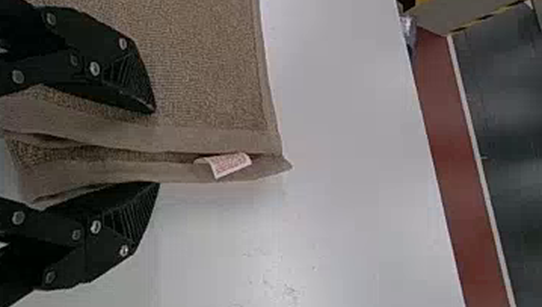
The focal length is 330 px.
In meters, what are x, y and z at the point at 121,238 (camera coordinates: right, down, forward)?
(-0.072, 0.041, 0.159)

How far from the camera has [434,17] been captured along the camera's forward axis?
7.301ft

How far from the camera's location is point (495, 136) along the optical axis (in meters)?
2.912

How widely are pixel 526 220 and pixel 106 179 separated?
369.8 cm

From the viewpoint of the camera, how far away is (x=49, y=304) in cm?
16.1

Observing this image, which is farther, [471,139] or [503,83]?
[503,83]

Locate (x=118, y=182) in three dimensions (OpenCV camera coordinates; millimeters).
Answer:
(-87, 16, 186)

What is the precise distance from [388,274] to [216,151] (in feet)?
0.720

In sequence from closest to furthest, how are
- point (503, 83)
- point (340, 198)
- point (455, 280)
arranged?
point (340, 198)
point (455, 280)
point (503, 83)

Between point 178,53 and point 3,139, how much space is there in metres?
0.112

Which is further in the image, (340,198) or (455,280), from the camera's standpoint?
(455,280)

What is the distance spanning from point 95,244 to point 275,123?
5.96 inches

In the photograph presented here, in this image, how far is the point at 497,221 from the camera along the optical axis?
2555 mm

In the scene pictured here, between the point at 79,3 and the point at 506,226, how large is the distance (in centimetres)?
325.1

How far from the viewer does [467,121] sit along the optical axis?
8.496 feet

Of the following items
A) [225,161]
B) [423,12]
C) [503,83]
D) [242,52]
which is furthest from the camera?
[503,83]

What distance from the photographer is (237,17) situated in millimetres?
257

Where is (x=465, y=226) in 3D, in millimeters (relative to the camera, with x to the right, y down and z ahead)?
(1324, 493, 2234)

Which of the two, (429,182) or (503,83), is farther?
(503,83)

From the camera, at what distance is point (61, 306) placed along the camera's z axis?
6.46 inches

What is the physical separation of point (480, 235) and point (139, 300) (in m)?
2.712

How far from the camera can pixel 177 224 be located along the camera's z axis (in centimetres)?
20.7

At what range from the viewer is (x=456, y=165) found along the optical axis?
2.317 meters
